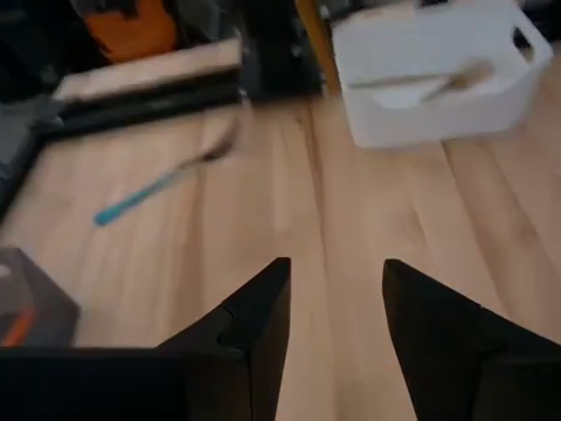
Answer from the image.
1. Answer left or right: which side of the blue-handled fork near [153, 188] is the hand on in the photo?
right
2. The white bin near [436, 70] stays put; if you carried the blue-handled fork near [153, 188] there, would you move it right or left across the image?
right
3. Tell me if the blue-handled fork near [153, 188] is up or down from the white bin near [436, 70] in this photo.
down
